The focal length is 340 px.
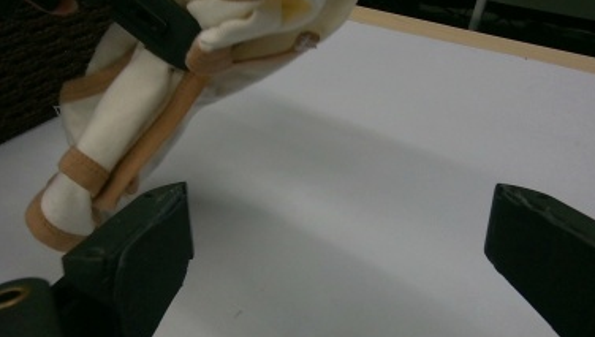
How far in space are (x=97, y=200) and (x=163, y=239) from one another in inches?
4.35

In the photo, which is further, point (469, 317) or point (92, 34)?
point (92, 34)

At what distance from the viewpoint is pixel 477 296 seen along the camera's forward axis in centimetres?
19.3

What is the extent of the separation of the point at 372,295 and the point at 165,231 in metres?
0.15

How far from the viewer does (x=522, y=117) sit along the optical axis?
0.30m

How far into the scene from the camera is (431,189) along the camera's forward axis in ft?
0.82

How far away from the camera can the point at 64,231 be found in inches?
6.47

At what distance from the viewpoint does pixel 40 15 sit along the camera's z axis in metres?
0.30

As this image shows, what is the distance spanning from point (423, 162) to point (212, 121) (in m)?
0.19

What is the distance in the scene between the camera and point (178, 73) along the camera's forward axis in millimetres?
165

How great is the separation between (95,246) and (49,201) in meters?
0.12

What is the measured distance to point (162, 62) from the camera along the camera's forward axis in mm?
162

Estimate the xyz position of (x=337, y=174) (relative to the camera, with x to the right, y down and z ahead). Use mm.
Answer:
(32, 5, 266)

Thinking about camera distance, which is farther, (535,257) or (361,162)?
(361,162)

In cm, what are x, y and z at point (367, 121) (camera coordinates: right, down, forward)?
(6.4, -4.3, 30.9)

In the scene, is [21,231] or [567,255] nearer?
[567,255]

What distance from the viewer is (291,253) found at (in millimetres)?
220

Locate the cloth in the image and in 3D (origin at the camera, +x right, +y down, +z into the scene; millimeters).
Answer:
[154, 106], at (-67, -29, 164)
